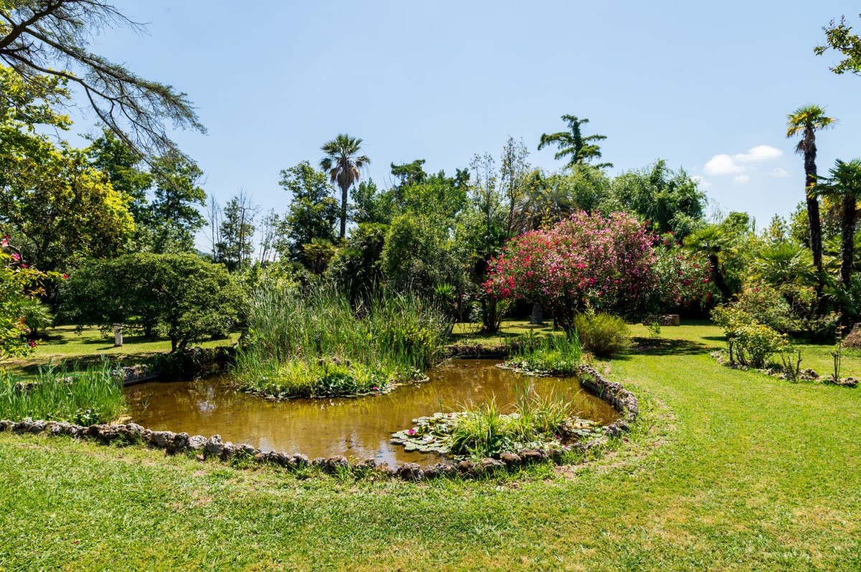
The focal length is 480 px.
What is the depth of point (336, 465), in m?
4.586
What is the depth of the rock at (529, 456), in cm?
466.4
